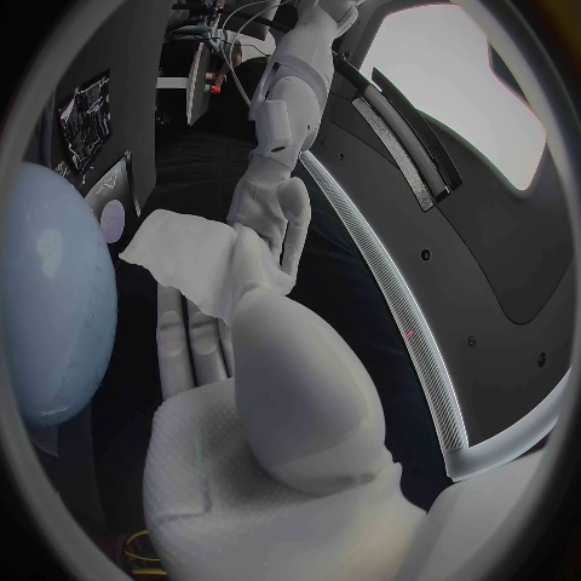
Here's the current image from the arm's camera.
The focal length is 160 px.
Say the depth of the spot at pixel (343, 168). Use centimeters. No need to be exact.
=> Around 166 cm
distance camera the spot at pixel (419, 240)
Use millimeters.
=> Around 1019 mm
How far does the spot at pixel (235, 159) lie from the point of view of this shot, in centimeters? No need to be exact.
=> Around 157 cm
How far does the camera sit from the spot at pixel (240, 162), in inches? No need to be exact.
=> Around 61 in
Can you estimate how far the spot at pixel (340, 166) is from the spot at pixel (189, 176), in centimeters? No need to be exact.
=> Around 165 cm
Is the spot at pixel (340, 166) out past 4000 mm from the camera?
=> No
